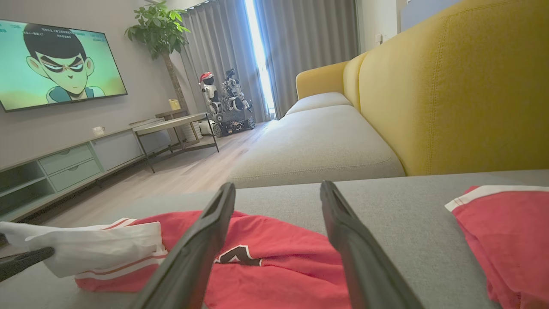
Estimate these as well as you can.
excess range of the television at (x=60, y=64) relative to point (x=415, y=31): 4 feet
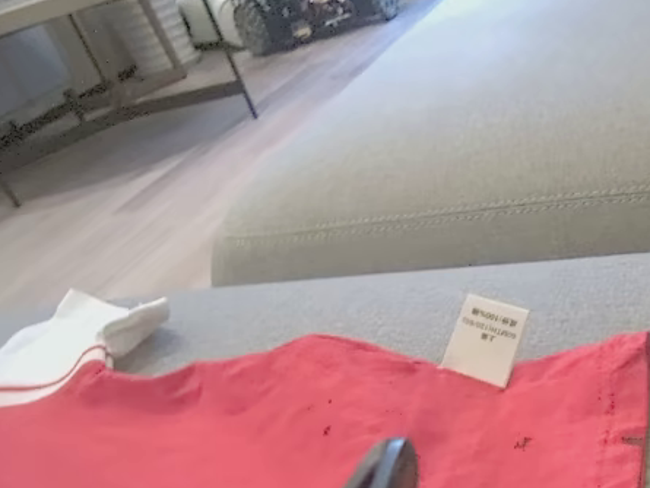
excess range of point (x=56, y=246) relative to point (x=291, y=371): 6 feet
